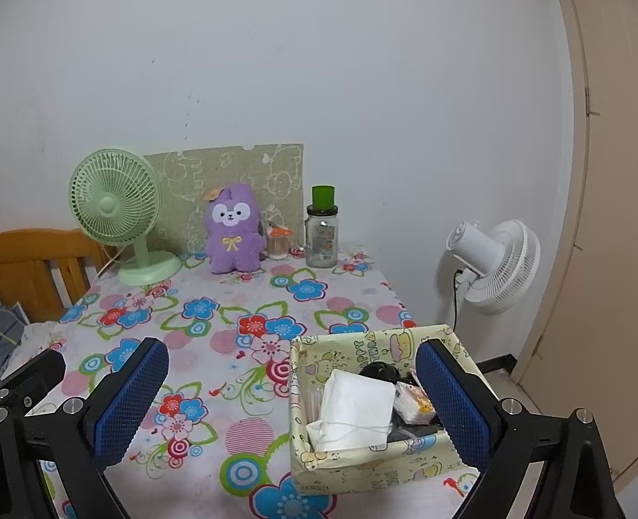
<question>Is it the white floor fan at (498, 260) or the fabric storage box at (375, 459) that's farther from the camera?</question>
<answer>the white floor fan</answer>
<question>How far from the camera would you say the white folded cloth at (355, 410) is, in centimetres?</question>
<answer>~25.8 centimetres</answer>
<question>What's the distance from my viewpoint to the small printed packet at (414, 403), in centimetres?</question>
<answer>~26.8 centimetres</answer>
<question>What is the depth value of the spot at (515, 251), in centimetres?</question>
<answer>~67.8 centimetres</answer>
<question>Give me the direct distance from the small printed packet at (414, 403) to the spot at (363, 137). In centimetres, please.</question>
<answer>~66.2 centimetres</answer>
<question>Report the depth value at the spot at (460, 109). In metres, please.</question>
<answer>~0.744 metres</answer>
